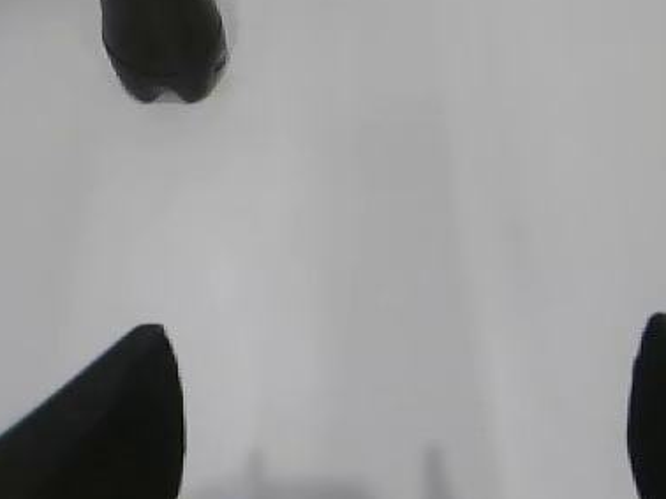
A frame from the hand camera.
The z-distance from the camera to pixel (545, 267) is 41.0 centimeters.
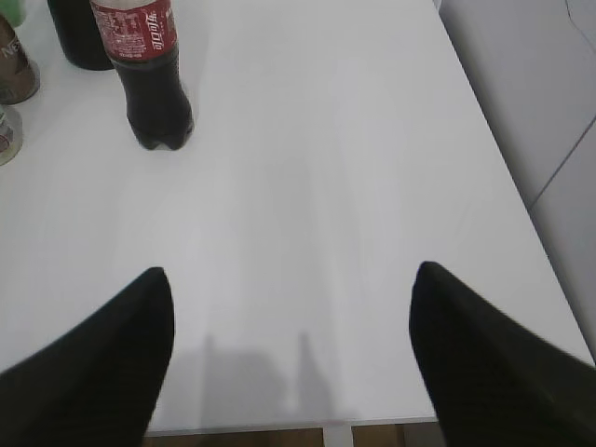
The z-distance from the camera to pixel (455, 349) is 9.5 centimeters.
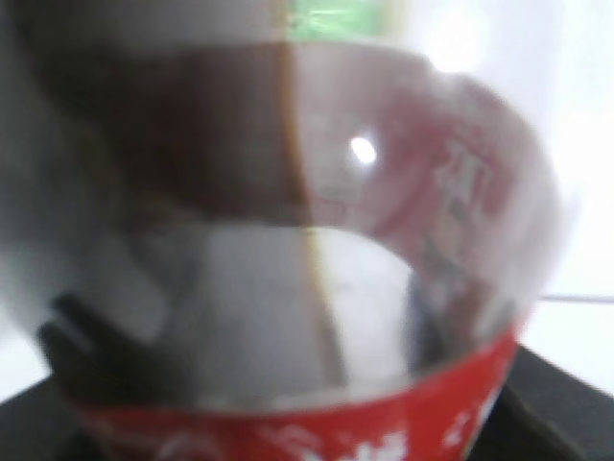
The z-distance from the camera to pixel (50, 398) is 7.0 centimeters.
